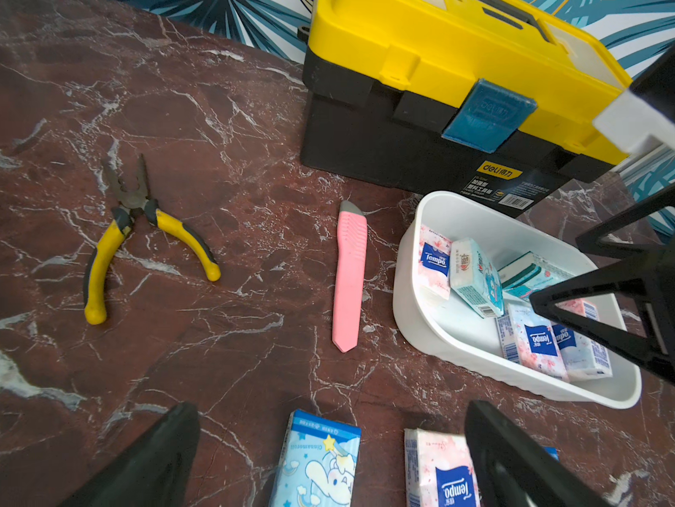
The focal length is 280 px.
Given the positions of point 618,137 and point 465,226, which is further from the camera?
point 465,226

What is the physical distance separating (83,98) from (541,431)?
580 mm

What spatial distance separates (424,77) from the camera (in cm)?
24.5

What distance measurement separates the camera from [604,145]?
11.77 inches

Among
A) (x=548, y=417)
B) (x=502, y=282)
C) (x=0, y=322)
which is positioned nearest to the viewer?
(x=0, y=322)

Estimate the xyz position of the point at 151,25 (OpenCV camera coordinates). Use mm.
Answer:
(-260, -297, 387)

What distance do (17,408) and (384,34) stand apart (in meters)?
0.359

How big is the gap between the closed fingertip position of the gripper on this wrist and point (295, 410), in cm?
13.2

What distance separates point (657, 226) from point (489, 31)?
0.676 m

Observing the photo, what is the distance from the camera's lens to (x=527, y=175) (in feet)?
1.156

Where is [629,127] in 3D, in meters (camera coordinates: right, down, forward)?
(0.155, -0.063, 0.154)

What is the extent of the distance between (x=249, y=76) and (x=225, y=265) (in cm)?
28.4

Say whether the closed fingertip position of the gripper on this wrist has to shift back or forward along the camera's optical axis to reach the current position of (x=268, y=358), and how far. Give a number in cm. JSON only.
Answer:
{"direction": "forward", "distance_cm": 14.5}

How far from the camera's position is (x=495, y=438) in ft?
0.264

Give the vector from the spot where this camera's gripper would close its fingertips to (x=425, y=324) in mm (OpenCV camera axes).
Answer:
(74, 4, 139)

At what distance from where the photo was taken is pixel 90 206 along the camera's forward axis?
250mm

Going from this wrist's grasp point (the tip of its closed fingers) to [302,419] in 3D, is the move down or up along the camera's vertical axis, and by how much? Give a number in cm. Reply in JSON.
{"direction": "down", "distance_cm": 6.2}

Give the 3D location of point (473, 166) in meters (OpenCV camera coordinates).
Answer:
(0.162, -0.098, 0.343)

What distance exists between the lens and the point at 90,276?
8.35 inches

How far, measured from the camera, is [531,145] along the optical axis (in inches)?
11.88

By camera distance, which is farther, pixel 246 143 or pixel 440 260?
pixel 246 143

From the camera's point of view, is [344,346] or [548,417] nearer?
[344,346]

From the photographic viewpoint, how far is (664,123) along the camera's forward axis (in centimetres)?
14.5

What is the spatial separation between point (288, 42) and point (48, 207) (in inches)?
15.63

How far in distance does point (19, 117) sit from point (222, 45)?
261 millimetres

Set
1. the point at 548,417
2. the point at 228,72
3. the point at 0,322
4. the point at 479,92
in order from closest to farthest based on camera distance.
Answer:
the point at 0,322 < the point at 479,92 < the point at 548,417 < the point at 228,72

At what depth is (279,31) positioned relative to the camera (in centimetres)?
44.5
